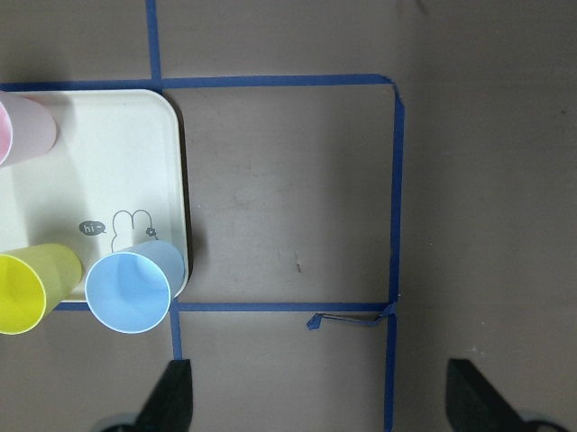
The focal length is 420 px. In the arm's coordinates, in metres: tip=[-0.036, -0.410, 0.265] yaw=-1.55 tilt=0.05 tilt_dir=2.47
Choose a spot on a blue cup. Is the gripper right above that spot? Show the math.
Blue cup: pixel (132, 283)
Where the gripper would land: (312, 231)
Error right in the picture: about -0.187 m
Error up in the picture: about -0.048 m
Picture right, in the arm's axes = (cos(yaw), sin(yaw)) = (cos(-1.55), sin(-1.55)) = (0.021, -1.000)
Picture up, in the arm's axes = (-sin(yaw), cos(yaw)) = (1.000, 0.021)
Move = error right * picture right + error up * picture up = -0.187 * (0.021, -1.000) + (-0.048) * (1.000, 0.021) = (-0.052, 0.186) m
Goal = tip + move = (-0.036, -0.410) + (-0.052, 0.186) = (-0.088, -0.224) m
Distance to move = sqrt((-0.052)^2 + 0.186^2) = 0.193 m
Lined up (within 0.02 m)? 0.193 >= 0.02, so no
